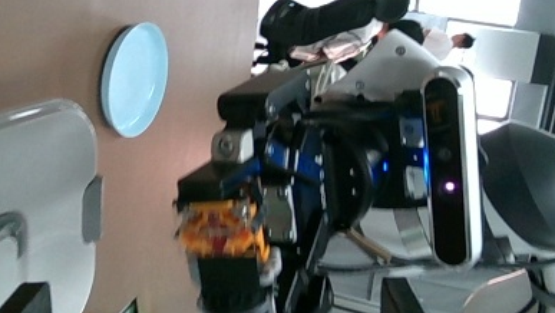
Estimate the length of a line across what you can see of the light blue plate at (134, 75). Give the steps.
Physical span ≈ 17.8 cm
Edge pixels: (134, 26), (134, 135)
Span in pixels = 135 - 26 = 109 px
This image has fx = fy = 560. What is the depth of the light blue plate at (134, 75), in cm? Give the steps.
Distance from the camera = focal length × physical span / span in pixels = 560 × 17.8 / 109 = 91.4 cm
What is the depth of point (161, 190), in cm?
107.8
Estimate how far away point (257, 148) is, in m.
0.30
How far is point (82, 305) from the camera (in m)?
0.55
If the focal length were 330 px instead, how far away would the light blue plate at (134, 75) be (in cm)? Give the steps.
Distance from the camera = focal length × physical span / span in pixels = 330 × 17.8 / 109 = 53.9 cm
